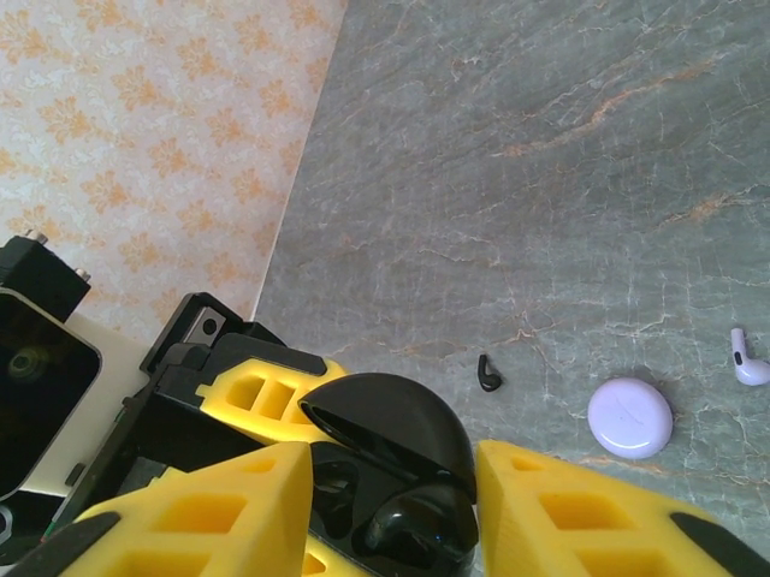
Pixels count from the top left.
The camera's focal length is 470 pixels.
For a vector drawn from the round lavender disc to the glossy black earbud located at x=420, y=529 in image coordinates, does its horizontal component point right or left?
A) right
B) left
B)
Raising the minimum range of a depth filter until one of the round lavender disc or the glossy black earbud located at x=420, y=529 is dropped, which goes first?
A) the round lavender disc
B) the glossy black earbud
B)
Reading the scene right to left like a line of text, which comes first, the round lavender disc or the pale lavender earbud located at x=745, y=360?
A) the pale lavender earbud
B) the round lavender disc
A)
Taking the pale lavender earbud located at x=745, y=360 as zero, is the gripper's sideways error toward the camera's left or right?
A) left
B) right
A)
